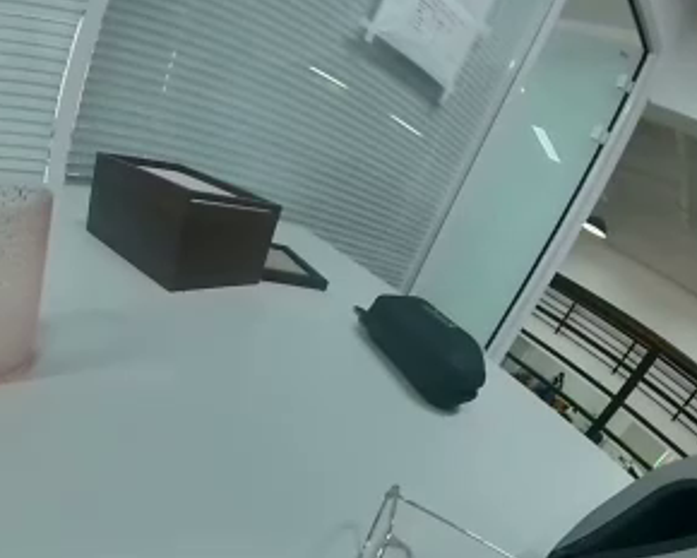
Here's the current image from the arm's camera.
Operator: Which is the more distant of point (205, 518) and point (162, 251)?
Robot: point (162, 251)
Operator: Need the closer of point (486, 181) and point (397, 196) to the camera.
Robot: point (397, 196)
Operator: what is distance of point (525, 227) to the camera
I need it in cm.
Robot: 171.0
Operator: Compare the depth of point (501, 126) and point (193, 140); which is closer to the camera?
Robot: point (193, 140)
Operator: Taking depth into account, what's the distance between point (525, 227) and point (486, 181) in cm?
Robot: 49.0
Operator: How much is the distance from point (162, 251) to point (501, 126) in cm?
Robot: 126.0
